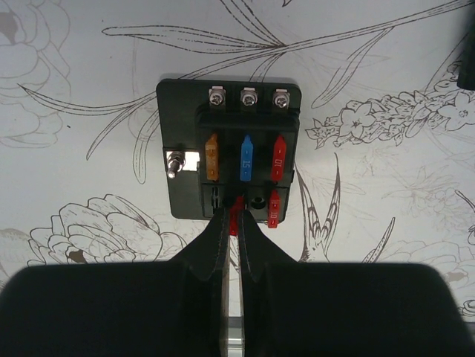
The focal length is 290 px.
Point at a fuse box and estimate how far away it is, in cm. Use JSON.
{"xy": [230, 133], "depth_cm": 13.2}
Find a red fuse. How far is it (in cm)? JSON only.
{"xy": [279, 146], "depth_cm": 12.7}
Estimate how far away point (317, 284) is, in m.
0.033
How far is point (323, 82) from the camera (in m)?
0.139
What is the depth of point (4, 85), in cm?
14.8
